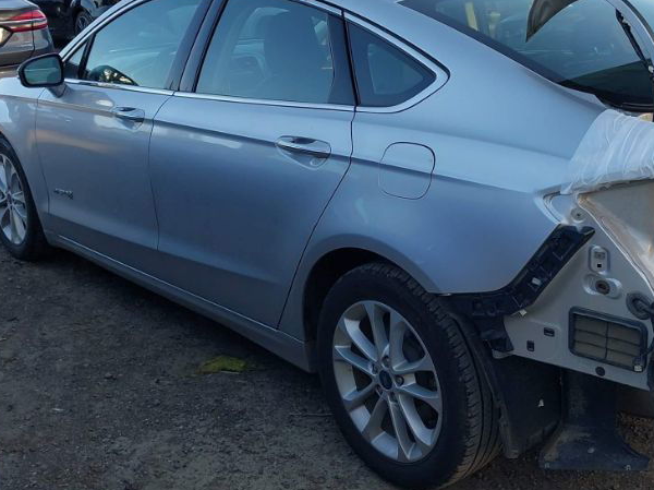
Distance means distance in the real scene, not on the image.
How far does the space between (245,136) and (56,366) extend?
1.49 m

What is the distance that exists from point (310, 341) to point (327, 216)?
0.55 meters

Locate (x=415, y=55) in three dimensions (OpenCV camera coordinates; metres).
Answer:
(0.29, -0.62, 3.00)

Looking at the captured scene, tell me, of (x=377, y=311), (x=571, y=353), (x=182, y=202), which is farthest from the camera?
(x=182, y=202)

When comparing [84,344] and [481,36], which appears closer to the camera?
[481,36]

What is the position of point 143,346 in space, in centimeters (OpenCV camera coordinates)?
(-83, 45, 436)

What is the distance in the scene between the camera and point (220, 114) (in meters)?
3.65

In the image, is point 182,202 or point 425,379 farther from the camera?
point 182,202

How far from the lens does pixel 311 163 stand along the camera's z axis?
3.19 metres

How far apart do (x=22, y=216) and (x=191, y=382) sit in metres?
1.91

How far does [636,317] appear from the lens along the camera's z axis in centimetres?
238

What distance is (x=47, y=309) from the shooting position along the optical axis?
4.86 meters

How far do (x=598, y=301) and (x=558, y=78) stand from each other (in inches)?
29.6

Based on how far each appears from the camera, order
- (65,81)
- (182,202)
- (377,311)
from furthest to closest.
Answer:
(65,81)
(182,202)
(377,311)

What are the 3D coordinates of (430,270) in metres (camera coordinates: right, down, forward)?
(0.30, 0.07, 2.75)

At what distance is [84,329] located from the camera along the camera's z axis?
15.1 feet

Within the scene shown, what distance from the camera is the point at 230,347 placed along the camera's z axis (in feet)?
14.1

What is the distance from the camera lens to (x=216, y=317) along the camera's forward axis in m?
3.90

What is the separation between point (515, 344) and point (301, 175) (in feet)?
3.28

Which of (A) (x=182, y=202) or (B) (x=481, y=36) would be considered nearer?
(B) (x=481, y=36)

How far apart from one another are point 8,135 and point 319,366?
273 centimetres

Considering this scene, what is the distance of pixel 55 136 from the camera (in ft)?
15.5

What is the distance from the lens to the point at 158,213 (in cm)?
402
